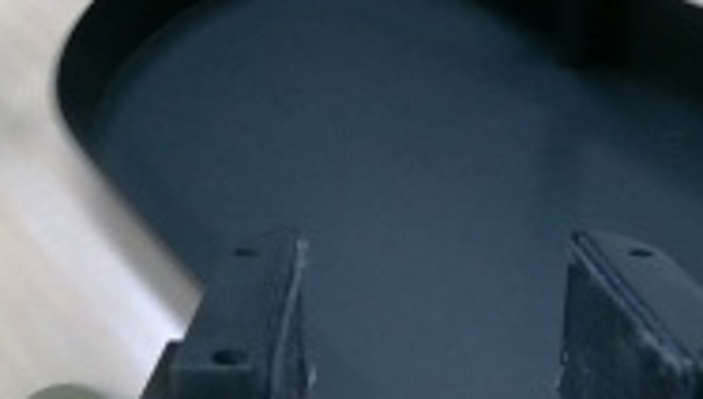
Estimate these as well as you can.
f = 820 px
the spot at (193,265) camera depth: 24.2 cm
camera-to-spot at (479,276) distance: 22.0 cm
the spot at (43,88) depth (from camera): 32.5 cm
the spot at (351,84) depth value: 28.6 cm
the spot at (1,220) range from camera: 27.6 cm
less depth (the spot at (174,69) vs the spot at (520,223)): The spot at (520,223)
